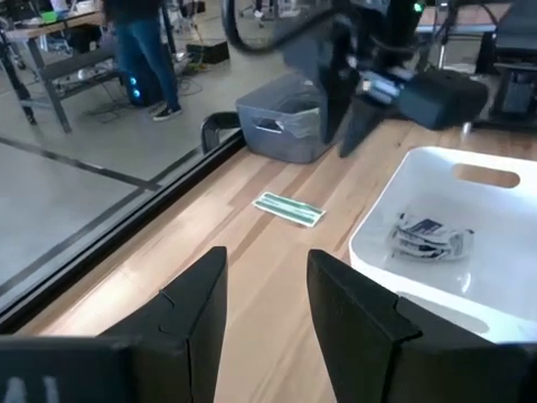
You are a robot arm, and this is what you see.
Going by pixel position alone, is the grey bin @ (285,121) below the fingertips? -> No.
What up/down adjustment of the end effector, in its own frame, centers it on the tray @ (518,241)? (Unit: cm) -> 9.4 cm down.
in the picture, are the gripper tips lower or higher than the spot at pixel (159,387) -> Higher.
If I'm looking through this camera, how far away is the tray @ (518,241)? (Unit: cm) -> 34.2 cm.
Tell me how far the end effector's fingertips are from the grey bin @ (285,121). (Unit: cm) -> 42.5 cm.
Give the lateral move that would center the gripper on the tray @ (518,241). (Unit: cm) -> 25.4 cm to the right.
